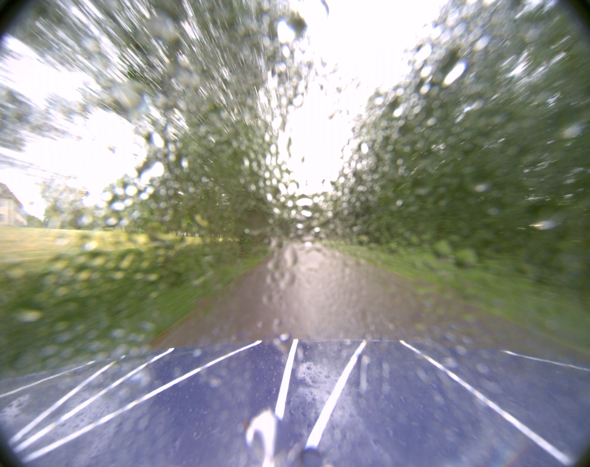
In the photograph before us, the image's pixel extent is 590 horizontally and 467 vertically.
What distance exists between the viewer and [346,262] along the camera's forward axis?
12.3 metres

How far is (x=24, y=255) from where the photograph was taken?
32.8ft

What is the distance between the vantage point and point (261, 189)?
11827mm

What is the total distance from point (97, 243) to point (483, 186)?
27566 millimetres

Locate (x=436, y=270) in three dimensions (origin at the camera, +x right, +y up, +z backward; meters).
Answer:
(5.13, -1.25, -7.57)

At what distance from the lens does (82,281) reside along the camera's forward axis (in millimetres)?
5405

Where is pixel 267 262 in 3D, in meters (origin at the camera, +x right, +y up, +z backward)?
(-1.78, -1.66, -12.80)

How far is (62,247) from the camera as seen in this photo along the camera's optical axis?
42.5ft

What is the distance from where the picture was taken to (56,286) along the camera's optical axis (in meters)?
4.97

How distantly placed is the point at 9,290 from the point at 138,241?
1915 centimetres

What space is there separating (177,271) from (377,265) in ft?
29.7

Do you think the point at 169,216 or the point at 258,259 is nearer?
the point at 169,216

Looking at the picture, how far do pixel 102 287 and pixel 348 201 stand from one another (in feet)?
87.6

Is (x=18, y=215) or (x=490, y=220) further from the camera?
(x=18, y=215)

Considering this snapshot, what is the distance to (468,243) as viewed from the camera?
1178 cm

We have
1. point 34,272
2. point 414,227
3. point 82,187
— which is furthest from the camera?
point 82,187

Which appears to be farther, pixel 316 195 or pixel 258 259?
pixel 316 195

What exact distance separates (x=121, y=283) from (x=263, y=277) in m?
4.40

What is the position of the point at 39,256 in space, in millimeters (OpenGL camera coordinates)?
(-12084, -963, -9747)

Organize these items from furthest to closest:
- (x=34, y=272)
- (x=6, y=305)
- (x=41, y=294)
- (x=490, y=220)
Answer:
(x=490, y=220) → (x=34, y=272) → (x=41, y=294) → (x=6, y=305)

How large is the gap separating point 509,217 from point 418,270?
20.1 ft

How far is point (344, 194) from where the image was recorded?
26770 millimetres

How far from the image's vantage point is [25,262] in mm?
8296
